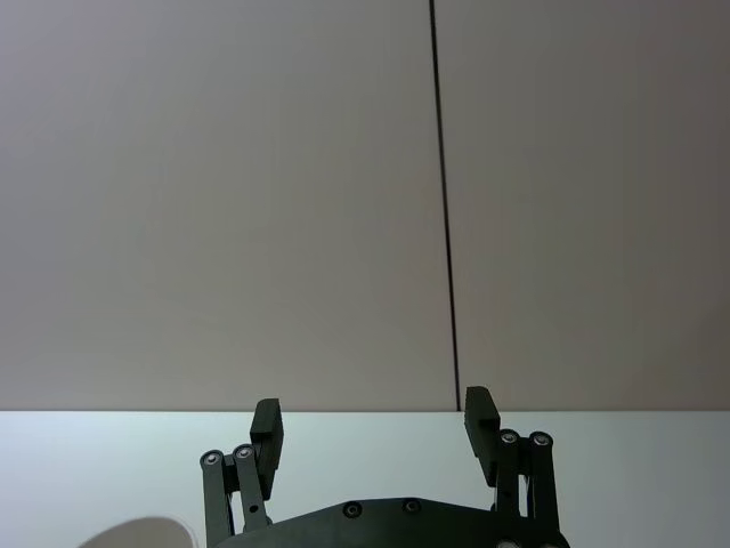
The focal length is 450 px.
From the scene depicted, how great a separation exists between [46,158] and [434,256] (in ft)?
1.401

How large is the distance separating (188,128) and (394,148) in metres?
0.205

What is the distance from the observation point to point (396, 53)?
1.256ft

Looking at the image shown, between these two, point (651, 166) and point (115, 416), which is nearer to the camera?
point (651, 166)

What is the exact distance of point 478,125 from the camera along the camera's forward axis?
39.2 cm

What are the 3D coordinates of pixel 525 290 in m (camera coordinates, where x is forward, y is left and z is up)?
(0.441, -0.160, -0.016)

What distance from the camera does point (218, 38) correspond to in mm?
405

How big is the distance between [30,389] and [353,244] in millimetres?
514

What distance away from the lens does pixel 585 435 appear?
447mm

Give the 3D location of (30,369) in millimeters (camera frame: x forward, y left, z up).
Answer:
(601, 449, -128)

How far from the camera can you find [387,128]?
1.337 feet

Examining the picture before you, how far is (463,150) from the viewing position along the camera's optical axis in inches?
15.84

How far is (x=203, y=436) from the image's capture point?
0.521 m

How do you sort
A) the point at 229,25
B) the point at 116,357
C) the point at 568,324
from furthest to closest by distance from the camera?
the point at 116,357 > the point at 568,324 > the point at 229,25

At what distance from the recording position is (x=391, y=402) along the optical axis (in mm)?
519

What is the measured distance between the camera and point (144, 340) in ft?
1.811

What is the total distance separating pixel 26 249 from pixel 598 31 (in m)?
0.631

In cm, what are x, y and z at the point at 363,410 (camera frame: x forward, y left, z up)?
(53.1, -0.1, -16.1)

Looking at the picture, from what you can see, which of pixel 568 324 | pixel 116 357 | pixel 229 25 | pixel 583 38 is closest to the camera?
pixel 583 38

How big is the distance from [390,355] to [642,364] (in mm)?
255

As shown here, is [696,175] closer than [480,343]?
Yes

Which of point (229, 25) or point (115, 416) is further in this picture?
point (115, 416)

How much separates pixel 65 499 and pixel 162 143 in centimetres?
37.7
